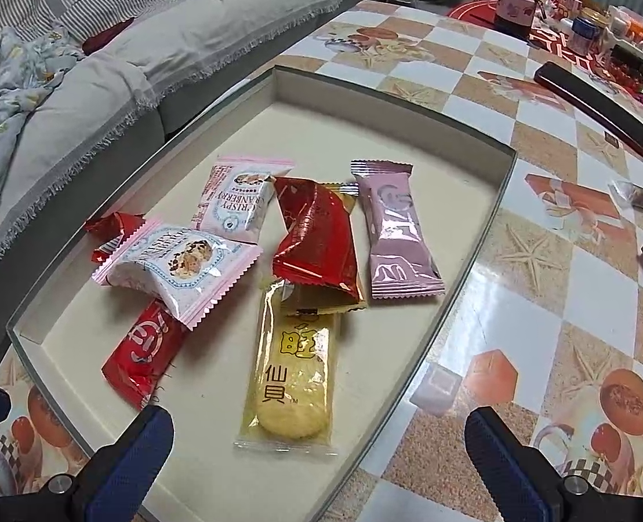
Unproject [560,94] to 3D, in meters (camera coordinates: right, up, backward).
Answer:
(0.270, 0.201, -0.310)

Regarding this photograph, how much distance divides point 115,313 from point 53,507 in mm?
161

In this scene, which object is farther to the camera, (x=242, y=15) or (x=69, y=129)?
(x=242, y=15)

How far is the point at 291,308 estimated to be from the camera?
0.164m

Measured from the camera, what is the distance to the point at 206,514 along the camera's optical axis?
0.436 ft

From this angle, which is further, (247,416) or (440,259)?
(440,259)

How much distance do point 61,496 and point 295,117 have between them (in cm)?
28.8

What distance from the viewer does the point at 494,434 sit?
84mm

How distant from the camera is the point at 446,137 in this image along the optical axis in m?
0.233

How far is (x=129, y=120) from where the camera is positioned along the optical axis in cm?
73.7

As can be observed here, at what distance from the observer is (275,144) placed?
263 mm

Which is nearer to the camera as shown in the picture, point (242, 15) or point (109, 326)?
point (109, 326)

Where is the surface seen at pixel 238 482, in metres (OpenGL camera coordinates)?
(-0.039, -0.103, -0.141)

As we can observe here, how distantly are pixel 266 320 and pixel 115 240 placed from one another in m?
0.101

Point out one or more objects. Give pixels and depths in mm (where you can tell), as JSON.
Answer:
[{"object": "shallow cream tray", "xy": [222, 513], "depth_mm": 133}, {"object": "yellow rice-cracker pack", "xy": [295, 368], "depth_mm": 155}, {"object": "grey sofa", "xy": [116, 47], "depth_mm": 726}, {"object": "dark remote-like bar", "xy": [596, 105]}, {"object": "pink pack", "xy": [399, 235], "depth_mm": 192}, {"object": "crumpled red pack", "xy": [315, 247], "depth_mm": 152}]

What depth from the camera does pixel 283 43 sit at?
1112 mm

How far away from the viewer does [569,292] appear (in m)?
0.187

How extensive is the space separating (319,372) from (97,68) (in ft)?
3.051
